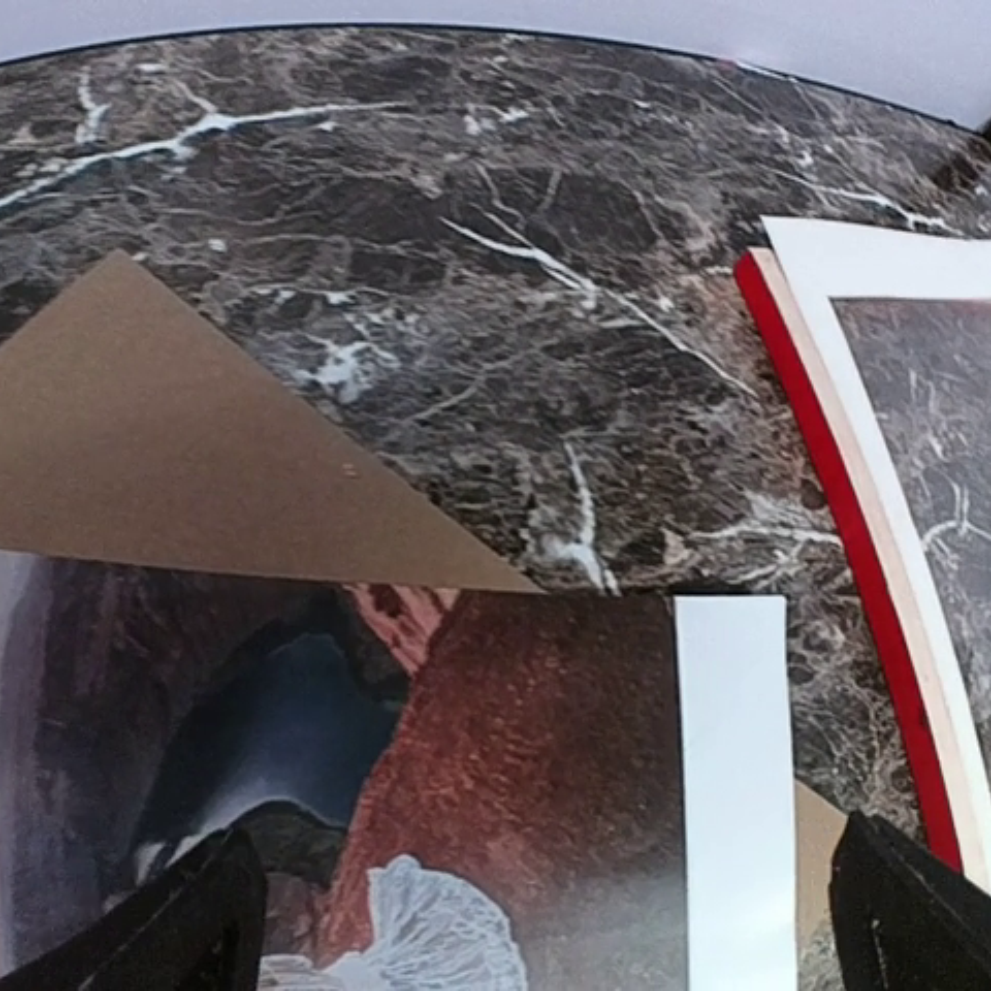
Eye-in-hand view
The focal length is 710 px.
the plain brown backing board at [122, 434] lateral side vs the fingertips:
Left
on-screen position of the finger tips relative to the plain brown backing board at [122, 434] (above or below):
Below
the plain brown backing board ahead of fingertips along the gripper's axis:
16 centimeters
